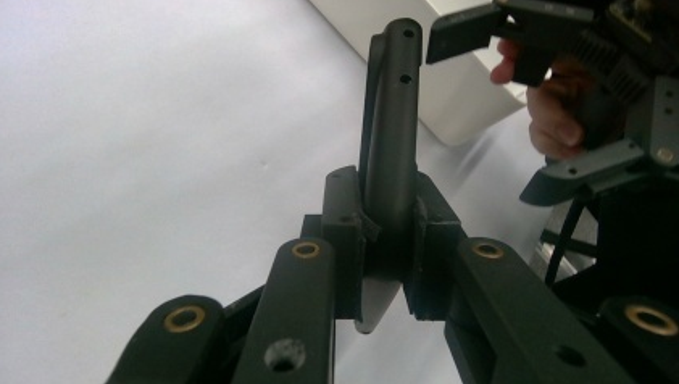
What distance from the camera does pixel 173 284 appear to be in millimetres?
215

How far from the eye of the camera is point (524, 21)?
7.26 inches

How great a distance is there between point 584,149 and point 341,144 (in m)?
0.18

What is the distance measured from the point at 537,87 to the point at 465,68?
8.2cm

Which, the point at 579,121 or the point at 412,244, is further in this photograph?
the point at 579,121

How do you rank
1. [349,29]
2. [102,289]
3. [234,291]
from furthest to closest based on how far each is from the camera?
[349,29]
[234,291]
[102,289]

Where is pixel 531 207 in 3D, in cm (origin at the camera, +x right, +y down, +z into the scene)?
(21.7, 1.7, 39.5)

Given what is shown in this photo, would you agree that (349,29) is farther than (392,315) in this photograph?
Yes

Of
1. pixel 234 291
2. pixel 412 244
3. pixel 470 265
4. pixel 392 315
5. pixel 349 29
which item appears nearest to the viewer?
pixel 470 265

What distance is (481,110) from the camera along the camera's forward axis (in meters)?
0.31

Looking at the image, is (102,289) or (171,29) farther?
(171,29)

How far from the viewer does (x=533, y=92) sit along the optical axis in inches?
9.09

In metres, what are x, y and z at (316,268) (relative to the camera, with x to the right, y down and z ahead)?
(-0.004, 0.015, 0.068)

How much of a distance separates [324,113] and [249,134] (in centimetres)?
7.6

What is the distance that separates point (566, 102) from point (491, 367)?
0.22 meters

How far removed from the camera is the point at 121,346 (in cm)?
19.3

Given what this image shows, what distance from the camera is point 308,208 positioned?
10.81 inches

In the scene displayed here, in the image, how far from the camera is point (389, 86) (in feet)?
0.32

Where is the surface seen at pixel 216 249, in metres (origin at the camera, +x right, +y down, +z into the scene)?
(-0.082, 0.038, 0.234)

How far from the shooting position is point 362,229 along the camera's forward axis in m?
0.09

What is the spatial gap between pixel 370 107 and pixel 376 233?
44mm

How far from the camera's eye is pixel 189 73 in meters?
0.27
